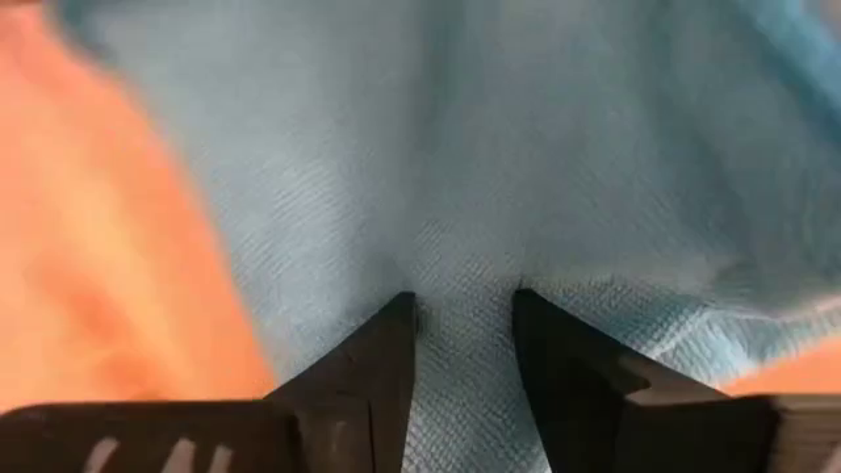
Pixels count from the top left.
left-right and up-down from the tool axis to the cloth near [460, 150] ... 0.1 cm to the left; 3.8 cm up
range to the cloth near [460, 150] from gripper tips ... 4.1 cm
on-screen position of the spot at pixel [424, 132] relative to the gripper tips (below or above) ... above
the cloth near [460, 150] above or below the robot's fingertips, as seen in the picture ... above
